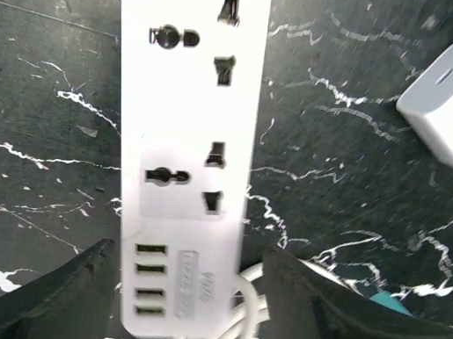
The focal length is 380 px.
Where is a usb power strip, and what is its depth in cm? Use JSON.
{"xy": [192, 30], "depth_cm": 12.3}
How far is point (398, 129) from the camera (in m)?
0.193
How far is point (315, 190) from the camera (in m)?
0.199
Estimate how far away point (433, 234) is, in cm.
22.7
